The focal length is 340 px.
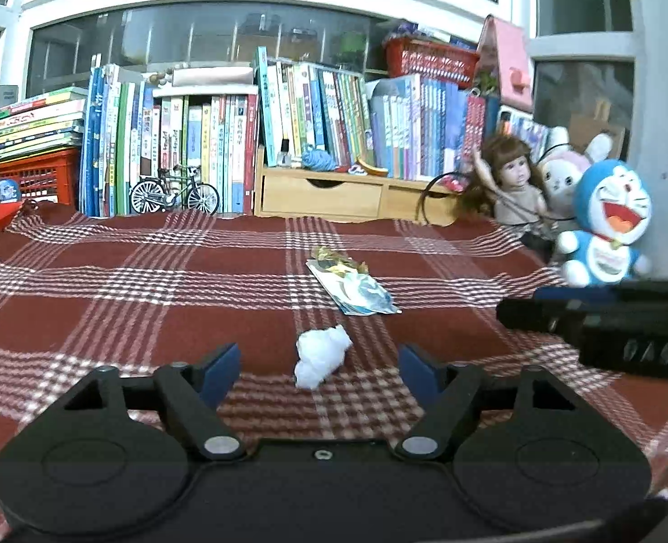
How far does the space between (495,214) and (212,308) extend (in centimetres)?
59.3

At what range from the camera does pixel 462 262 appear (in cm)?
49.9

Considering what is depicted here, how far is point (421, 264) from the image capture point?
0.468 metres

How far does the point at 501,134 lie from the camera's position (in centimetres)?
59.1

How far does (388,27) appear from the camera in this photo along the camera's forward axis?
2.056 feet

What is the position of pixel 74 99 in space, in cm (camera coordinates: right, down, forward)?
(-48.5, -32.3, 43.1)

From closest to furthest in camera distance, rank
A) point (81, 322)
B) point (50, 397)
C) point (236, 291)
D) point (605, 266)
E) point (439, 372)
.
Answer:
point (439, 372) → point (50, 397) → point (81, 322) → point (236, 291) → point (605, 266)

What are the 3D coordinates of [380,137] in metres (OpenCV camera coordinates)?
(0.098, -0.275, 0.653)

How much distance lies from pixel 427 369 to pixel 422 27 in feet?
2.422

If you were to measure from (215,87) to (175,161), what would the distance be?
0.162m

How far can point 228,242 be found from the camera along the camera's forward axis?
0.462 m

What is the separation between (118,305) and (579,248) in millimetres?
669

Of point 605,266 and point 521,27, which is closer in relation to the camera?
point 605,266

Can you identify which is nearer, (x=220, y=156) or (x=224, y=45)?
(x=220, y=156)

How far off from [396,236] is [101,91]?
0.606 m

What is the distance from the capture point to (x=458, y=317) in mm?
343

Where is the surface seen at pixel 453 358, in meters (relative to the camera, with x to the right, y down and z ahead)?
(0.106, 0.077, 0.278)

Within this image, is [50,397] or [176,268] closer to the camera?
[50,397]

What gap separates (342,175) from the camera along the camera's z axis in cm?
63.4

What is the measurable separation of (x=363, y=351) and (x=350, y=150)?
51.7cm

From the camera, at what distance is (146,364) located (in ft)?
0.712

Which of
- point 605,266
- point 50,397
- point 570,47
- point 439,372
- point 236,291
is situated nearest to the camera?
point 439,372

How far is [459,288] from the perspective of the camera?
41.1cm
